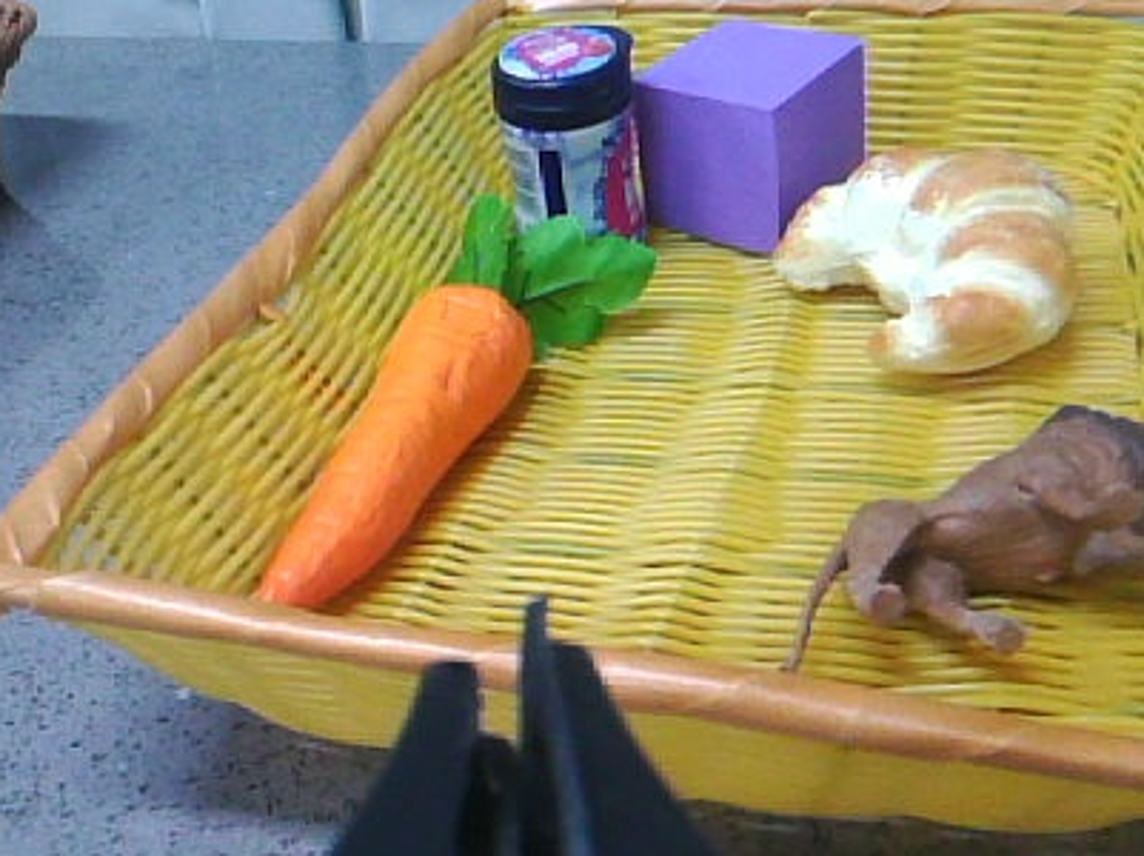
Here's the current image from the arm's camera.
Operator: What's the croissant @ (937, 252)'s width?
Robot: About 9 cm, judging by the image.
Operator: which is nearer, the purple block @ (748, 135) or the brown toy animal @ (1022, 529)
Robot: The brown toy animal is the nearer one.
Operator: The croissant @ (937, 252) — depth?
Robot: The croissant @ (937, 252) sits about 44 cm away.
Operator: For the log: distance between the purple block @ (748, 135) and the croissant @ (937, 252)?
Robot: Around 8 cm.
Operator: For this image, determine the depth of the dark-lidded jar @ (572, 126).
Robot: I'd estimate 47 cm.
